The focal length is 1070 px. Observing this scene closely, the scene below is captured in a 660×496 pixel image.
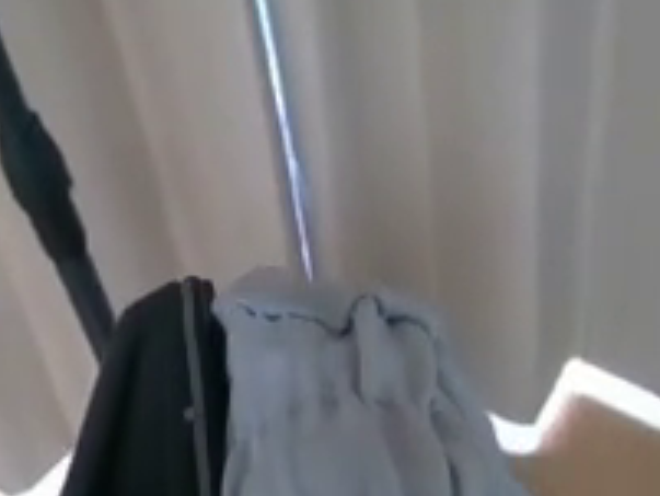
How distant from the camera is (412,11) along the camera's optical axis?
849mm

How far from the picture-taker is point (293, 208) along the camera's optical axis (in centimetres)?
98.0

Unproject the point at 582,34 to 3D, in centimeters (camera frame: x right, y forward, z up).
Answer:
(18.8, 88.9, 16.1)

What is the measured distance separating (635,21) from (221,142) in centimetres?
33.2

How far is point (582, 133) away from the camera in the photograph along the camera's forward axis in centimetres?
96.7

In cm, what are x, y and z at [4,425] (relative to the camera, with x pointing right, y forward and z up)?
(-37.8, 119.1, -20.4)

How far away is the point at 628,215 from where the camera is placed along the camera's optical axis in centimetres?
105.4

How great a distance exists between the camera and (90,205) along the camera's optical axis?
94.5cm

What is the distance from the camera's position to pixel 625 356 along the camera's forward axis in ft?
4.03

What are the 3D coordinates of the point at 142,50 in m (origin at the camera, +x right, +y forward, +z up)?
(-0.146, 0.832, 0.151)

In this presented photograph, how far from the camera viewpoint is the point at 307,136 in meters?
0.92

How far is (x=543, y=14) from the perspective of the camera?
0.87 metres

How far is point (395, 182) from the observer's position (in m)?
0.98
